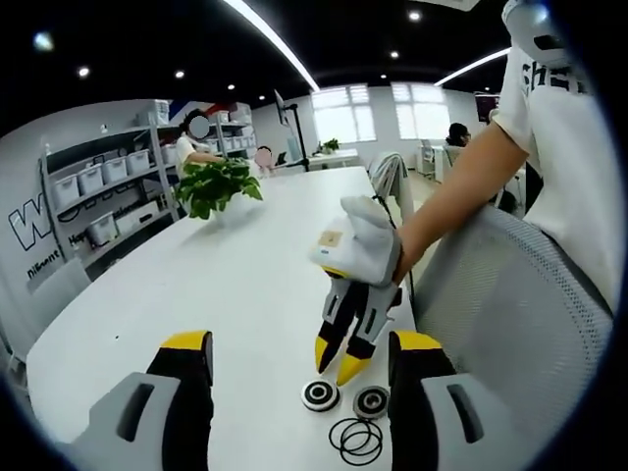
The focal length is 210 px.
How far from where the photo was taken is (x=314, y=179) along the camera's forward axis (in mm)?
1480

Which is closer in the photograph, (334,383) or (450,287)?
(334,383)

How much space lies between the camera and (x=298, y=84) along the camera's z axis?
14.405 feet

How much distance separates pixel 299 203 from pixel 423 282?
71.9cm

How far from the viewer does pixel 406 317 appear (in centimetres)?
28.1

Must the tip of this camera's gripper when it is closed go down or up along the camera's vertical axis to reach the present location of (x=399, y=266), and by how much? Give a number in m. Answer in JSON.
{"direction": "up", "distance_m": 0.028}

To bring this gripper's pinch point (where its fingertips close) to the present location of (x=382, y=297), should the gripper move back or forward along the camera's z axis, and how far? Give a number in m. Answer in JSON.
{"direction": "forward", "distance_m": 0.076}

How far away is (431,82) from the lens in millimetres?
3754

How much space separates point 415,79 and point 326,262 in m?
6.405

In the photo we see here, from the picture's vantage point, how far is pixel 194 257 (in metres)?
0.608

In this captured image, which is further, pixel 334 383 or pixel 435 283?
pixel 435 283

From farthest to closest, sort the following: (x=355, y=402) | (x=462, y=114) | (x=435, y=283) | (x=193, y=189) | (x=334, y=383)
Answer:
(x=462, y=114), (x=193, y=189), (x=435, y=283), (x=334, y=383), (x=355, y=402)

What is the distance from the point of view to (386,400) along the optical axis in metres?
0.158

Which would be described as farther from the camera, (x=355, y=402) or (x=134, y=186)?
(x=134, y=186)

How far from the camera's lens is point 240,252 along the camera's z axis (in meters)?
0.582

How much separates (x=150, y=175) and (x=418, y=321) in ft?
9.897

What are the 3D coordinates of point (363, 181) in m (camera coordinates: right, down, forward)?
(0.327, -0.342, 1.172)

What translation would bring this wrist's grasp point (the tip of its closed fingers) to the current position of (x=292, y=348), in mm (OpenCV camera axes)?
(-26, 100, 153)

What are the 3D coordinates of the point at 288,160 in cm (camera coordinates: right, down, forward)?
(-20.5, -82.3, 207.2)

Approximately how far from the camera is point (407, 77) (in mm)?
3789

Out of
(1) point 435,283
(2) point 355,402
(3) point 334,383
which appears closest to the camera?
(2) point 355,402

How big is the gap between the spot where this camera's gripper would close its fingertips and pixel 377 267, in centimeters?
8.7

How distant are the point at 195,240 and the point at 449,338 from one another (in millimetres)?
848

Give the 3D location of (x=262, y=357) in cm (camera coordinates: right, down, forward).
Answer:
(-6.6, 17.1, 25.8)

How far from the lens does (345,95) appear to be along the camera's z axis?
4643 millimetres

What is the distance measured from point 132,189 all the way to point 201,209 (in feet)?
7.602

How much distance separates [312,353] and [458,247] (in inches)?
10.10
